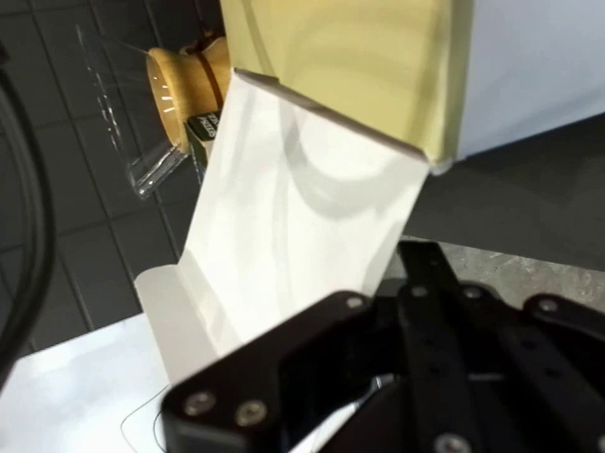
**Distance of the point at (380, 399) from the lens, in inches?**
3.5

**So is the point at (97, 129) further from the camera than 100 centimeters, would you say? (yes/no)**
No

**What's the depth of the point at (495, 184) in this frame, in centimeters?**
31.2

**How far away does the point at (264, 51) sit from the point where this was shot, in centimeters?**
19.2

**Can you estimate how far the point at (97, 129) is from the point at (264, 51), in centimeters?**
31.6

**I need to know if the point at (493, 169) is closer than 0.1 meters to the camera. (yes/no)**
No

